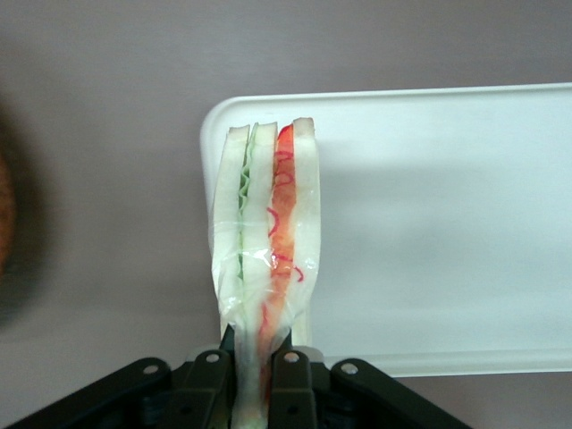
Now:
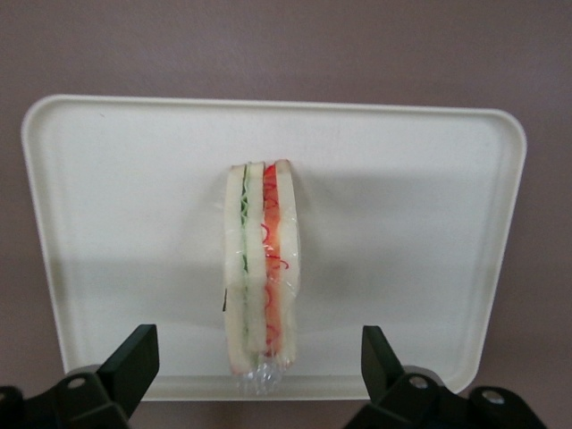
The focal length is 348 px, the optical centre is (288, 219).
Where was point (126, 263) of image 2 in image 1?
hidden
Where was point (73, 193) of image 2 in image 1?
hidden
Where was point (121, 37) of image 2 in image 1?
[287, 38]
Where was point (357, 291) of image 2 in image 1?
[499, 267]
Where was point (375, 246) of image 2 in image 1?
[520, 222]
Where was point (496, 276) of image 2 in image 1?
out of view
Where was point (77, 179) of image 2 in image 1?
hidden
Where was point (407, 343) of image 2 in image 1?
[547, 317]
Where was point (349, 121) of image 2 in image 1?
[500, 102]
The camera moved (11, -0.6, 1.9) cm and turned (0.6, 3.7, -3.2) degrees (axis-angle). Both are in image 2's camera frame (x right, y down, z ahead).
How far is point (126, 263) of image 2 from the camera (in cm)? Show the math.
In image 1: hidden, so can't triangulate
Depth ≈ 29.1 cm
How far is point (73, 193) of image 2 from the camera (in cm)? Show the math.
In image 1: hidden, so can't triangulate
Depth ≈ 27.3 cm
